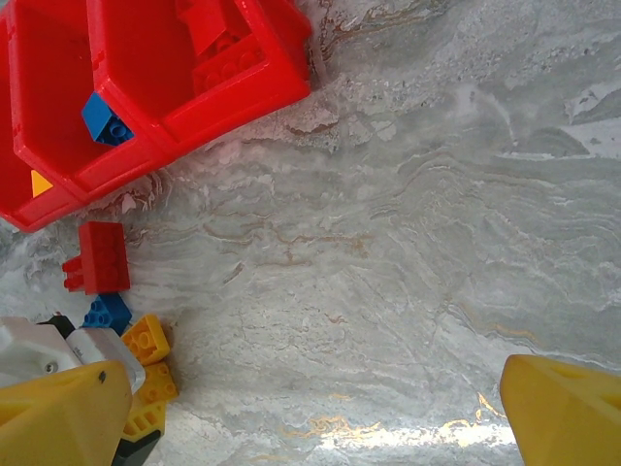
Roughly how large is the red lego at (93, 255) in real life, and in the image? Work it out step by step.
Actual size ≈ 6.3 cm
Edge pixels: (89, 222), (98, 293)
Size in pixels = √((98 - 89)² + (293 - 222)²) = 72 px
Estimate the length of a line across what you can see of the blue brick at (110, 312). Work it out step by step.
Actual size ≈ 3.7 cm
Edge pixels: (90, 308), (130, 317)
Size in pixels = √((130 - 90)² + (317 - 308)²) = 41 px
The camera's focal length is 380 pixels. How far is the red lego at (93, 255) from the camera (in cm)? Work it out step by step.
Depth = focal length · actual size / size in pixels = 380 · 6.3 / 72 = 33.2 cm
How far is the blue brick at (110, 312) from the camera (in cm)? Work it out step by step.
Depth = focal length · actual size / size in pixels = 380 · 3.7 / 41 = 34.3 cm
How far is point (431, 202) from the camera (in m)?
0.209
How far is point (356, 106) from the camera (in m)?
0.235
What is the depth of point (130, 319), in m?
0.348
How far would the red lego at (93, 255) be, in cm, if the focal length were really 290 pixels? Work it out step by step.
Depth = focal length · actual size / size in pixels = 290 · 6.3 / 72 = 25.4 cm
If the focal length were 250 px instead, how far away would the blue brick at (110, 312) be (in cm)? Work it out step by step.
Depth = focal length · actual size / size in pixels = 250 · 3.7 / 41 = 22.6 cm
